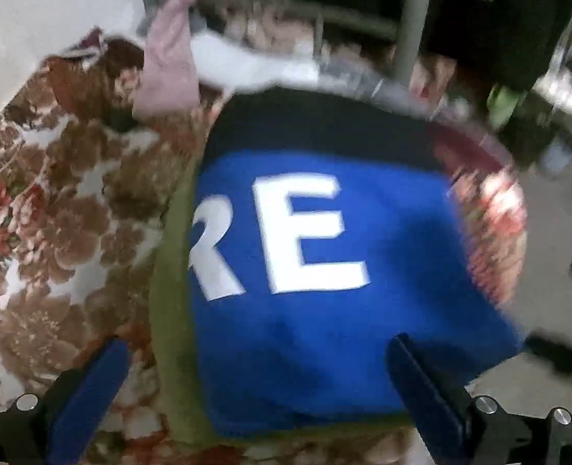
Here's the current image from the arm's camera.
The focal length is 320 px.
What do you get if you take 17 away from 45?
It's 28.
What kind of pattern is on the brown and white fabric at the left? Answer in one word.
Floral
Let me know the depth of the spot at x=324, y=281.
Estimated at 22.7 cm.
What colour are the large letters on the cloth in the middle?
The large letters are white.
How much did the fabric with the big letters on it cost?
I can't tell its price from the photo.
